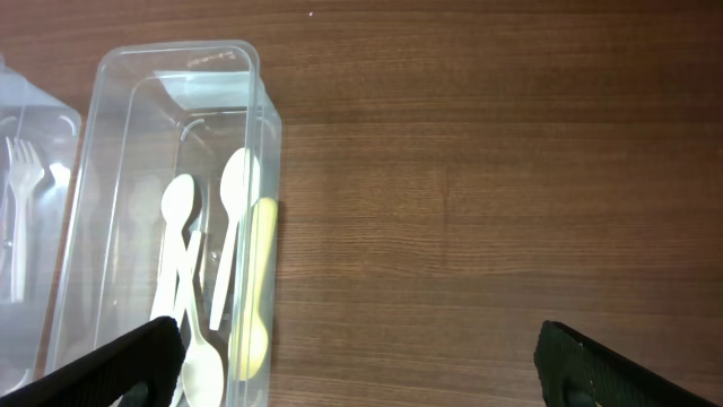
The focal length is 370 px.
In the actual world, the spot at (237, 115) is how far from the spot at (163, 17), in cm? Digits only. 16.1
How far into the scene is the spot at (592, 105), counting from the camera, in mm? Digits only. 349
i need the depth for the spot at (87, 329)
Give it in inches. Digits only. 11.0
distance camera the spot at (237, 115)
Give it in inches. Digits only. 14.8
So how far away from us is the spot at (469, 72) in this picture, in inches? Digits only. 14.5
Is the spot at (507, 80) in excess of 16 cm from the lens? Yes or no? yes
